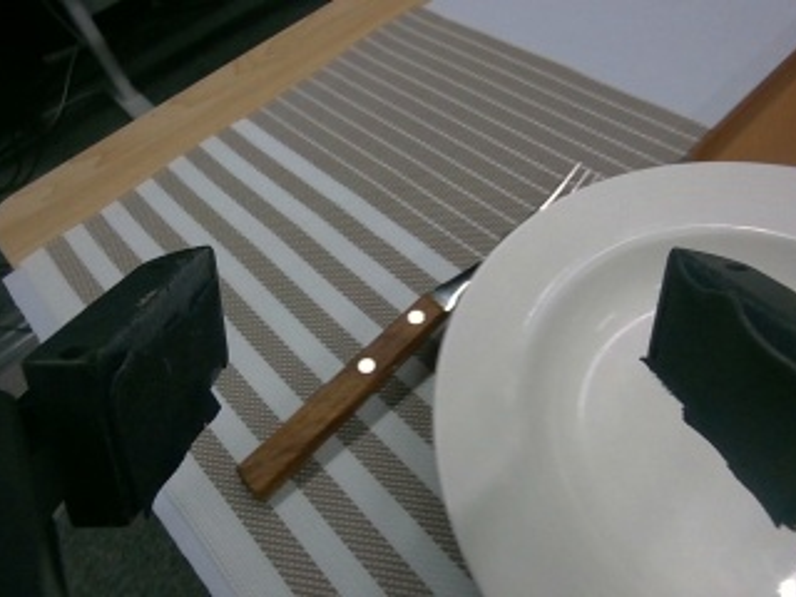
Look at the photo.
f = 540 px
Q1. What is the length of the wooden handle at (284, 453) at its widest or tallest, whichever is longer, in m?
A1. 0.097 m.

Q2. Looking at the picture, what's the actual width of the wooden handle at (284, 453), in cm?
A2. 1.5 cm.

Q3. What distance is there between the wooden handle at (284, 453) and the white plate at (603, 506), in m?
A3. 0.110 m.

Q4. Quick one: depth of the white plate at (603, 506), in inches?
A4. 6.8 in.

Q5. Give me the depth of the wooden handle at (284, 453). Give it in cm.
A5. 19.4 cm.

